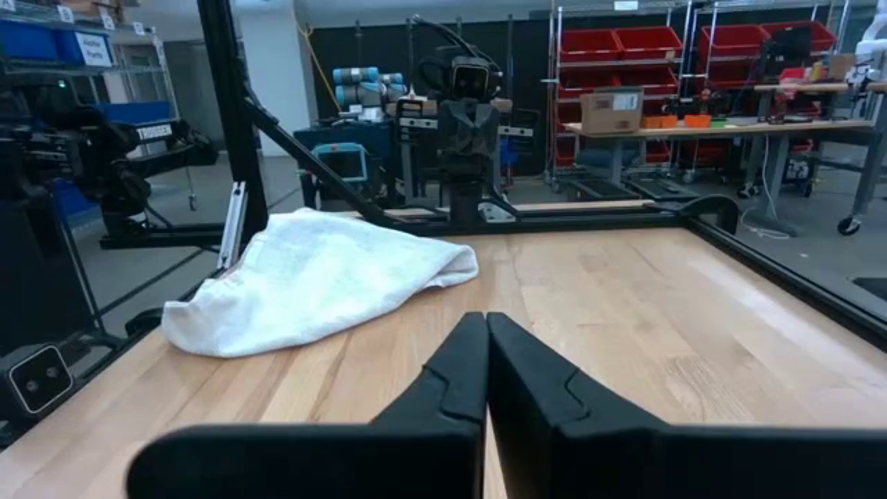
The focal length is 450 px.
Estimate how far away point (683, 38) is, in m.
4.318
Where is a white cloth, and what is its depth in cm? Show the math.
Position in the image: (330, 270)
Opposite edges: (162, 329), (406, 234)
Size in the image = √((406 - 162)² + (329 - 234)²) = 262 px
Actual size ≈ 31.6 cm
Distance = focal length × actual size / size in the image = 450 × 31.6 / 262 = 54.3 cm
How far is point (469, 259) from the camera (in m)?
0.600
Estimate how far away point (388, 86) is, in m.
3.178
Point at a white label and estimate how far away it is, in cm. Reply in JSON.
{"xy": [93, 46], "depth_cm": 358.6}
